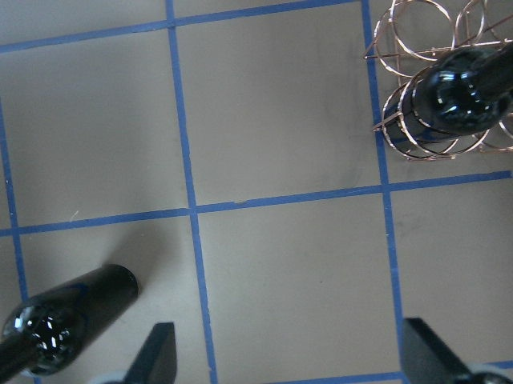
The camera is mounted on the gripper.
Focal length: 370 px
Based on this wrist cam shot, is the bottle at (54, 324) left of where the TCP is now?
Yes
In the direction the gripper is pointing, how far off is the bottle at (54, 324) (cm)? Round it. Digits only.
16
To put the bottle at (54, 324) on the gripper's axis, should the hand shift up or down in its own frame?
down
